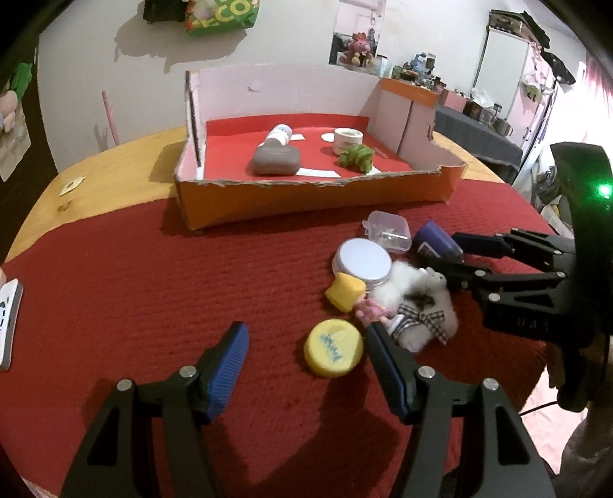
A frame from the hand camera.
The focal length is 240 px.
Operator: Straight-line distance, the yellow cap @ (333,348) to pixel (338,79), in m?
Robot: 0.358m.
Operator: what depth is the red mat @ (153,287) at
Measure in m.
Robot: 0.133m.
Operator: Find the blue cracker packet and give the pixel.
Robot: I don't see any blue cracker packet in this image.
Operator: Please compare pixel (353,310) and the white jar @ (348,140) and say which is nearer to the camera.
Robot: Pixel (353,310).
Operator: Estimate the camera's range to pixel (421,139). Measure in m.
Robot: 0.253m.
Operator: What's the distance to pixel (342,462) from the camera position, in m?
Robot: 0.084m.
